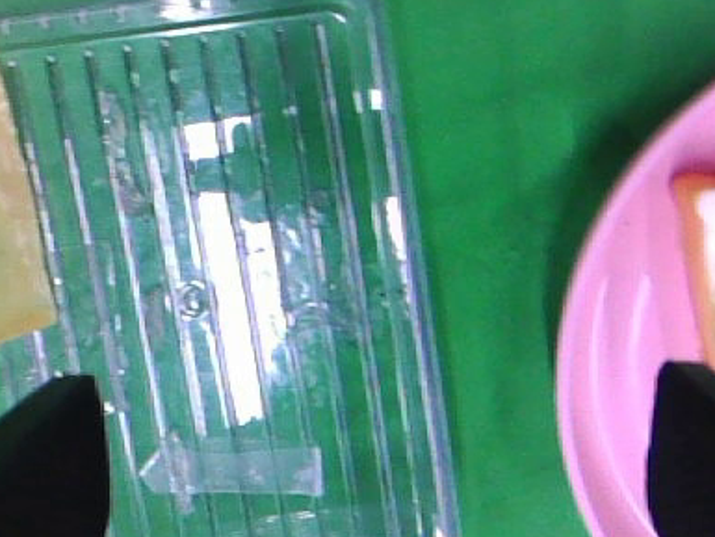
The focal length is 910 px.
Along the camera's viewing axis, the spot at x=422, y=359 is 28.5cm out.
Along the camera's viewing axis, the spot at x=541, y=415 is 29.1cm out.
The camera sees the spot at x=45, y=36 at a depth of 25.9cm.
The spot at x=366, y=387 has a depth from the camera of 28.6cm.
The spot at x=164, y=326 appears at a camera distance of 28.0cm.
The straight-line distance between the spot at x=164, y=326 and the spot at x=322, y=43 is 9.7cm.
